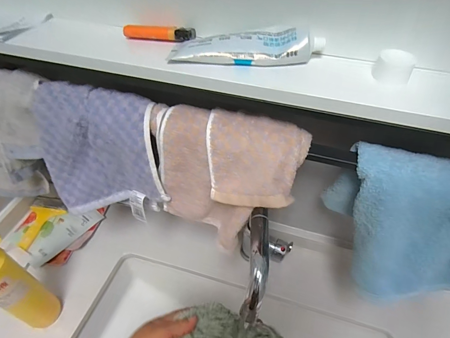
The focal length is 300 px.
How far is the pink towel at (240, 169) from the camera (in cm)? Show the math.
Endpoints: (154, 135), (311, 135)
Actual span ≈ 20.2 cm
Apparent span = 311 - 154 = 157 px
Depth = focal length · actual span / apparent span = 300 · 20.2 / 157 = 38.6 cm
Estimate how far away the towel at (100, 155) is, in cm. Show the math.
Endpoints: (39, 84), (169, 199)
Actual span ≈ 24.0 cm
Apparent span = √((169 - 39)² + (199 - 84)²) = 174 px
Depth = focal length · actual span / apparent span = 300 · 24.0 / 174 = 41.4 cm
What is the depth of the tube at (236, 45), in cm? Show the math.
Endpoints: (174, 46), (325, 45)
Actual span ≈ 15.7 cm
Apparent span = √((325 - 174)² + (46 - 45)²) = 151 px
Depth = focal length · actual span / apparent span = 300 · 15.7 / 151 = 31.2 cm
